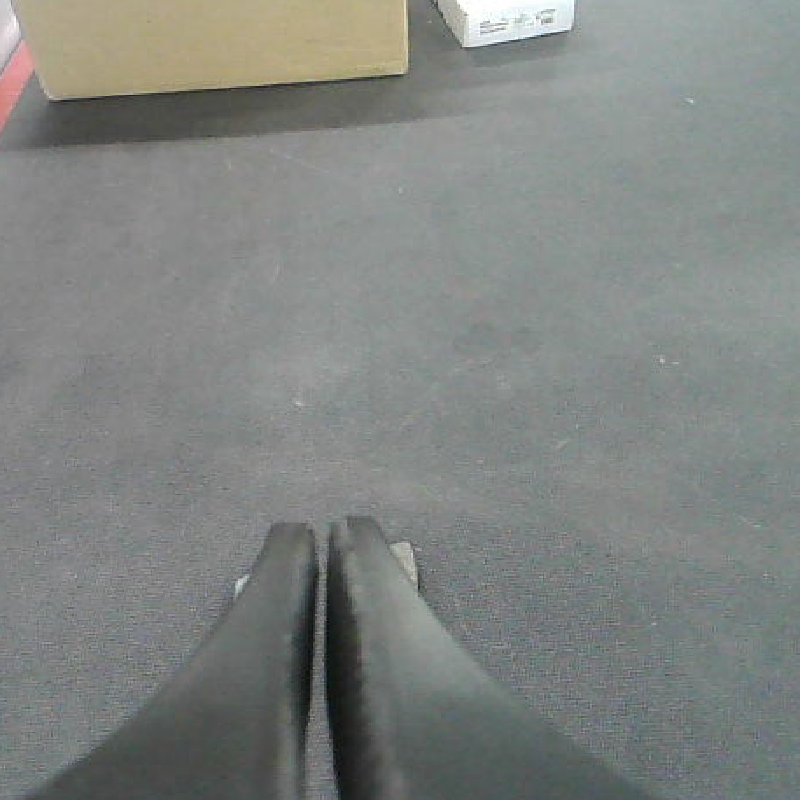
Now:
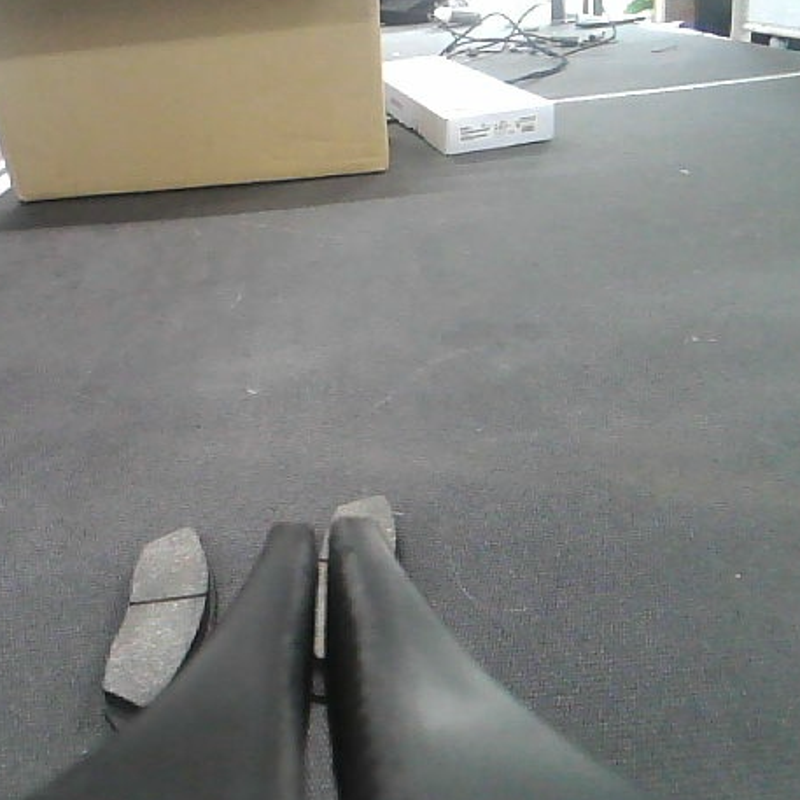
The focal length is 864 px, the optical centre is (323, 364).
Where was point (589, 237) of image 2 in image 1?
[590, 204]
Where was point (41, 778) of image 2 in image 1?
hidden
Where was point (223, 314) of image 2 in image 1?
[265, 294]
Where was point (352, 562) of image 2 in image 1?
on the gripper
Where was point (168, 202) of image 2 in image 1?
[195, 109]
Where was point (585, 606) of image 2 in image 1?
[547, 648]
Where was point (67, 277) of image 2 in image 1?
[117, 228]
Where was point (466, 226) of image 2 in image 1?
[480, 178]
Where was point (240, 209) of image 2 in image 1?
[266, 128]
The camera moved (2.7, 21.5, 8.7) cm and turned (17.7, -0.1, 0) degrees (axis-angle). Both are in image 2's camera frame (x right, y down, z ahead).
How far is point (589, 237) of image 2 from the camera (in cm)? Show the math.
Match in image 1: (590, 204)
Lens distortion: small
With the camera's turn undone = (590, 204) rotated by (-17.7, 0.1, 0) degrees = (589, 473)
Parallax in y = 473 - 237 = 236 px
Pixels from centre = 473 - 364 = 109 px
Depth = (focal length · move down - pixels from centre · move ahead) / parallax = (864 · 21.5 - 109 · 8.7) / 236 = (18576 - 948.3) / 236 = 17627.7 / 236 = 74.7 cm
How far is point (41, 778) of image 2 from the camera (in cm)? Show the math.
Match in image 1: hidden, so can't triangulate
Estimated depth ≈ 30.1 cm
